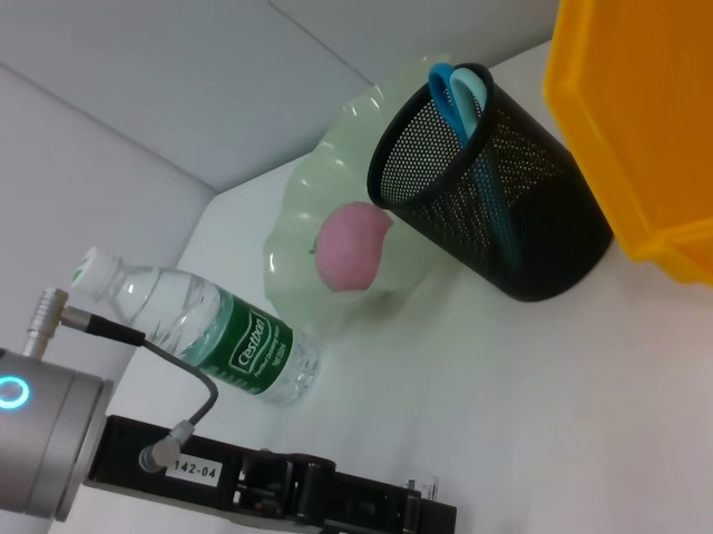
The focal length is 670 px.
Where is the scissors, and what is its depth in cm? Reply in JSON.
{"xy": [461, 86], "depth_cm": 31.5}
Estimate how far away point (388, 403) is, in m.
0.418
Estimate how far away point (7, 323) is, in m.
0.815
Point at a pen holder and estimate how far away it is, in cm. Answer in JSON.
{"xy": [546, 214], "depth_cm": 32.9}
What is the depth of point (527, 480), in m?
0.311
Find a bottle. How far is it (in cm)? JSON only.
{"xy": [241, 345], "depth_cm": 46.6}
